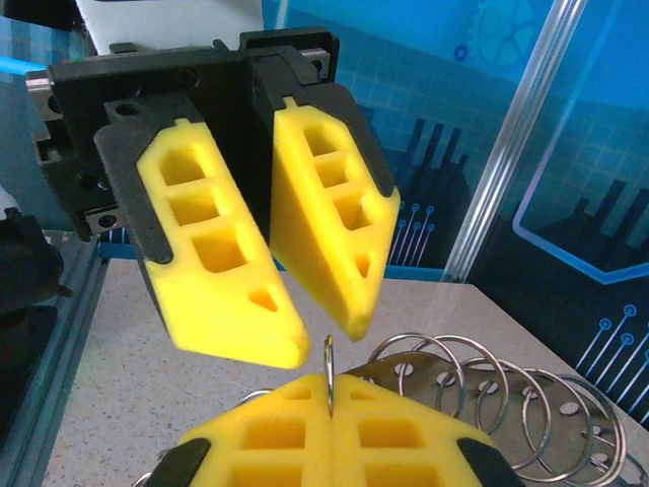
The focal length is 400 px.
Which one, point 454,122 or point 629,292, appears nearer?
point 629,292

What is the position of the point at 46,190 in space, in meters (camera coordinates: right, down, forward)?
(-0.424, -0.087, 0.595)

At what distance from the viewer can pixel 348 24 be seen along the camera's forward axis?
24.71 inches

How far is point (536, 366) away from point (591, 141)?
0.390 meters

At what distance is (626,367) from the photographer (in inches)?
23.10

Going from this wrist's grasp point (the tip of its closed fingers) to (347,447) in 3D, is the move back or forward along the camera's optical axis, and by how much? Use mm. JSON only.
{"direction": "back", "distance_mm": 32}

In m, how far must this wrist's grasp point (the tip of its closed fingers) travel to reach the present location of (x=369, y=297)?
0.024

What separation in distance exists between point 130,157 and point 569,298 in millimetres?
756

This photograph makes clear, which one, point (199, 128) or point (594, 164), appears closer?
point (199, 128)

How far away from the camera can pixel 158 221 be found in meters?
0.087

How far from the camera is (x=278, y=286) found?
0.288 ft

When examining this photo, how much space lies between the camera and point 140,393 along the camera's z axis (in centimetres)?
38.4

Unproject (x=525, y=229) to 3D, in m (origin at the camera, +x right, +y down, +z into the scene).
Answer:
(0.391, -0.035, 0.773)

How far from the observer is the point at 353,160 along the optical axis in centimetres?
11.0

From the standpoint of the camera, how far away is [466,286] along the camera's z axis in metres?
0.844

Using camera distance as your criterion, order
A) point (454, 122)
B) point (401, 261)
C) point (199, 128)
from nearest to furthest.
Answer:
1. point (199, 128)
2. point (454, 122)
3. point (401, 261)

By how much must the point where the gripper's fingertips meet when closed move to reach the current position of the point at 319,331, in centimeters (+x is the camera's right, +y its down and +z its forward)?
(-1.0, 8.3, 46.4)

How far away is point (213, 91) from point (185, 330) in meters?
0.071

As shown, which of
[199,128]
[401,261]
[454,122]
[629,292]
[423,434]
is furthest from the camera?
[401,261]

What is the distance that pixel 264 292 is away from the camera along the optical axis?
0.286 feet

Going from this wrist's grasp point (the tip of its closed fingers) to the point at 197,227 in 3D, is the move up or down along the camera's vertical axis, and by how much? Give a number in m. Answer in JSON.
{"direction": "up", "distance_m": 0.039}

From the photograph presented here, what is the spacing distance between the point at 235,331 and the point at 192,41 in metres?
0.105

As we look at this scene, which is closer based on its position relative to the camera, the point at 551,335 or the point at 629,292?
the point at 629,292

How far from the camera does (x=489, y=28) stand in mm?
705

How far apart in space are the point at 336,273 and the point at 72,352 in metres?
0.418

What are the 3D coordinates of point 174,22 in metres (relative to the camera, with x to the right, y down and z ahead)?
(-0.051, -0.076, 0.133)

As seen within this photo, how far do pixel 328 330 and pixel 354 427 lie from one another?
1.646 ft
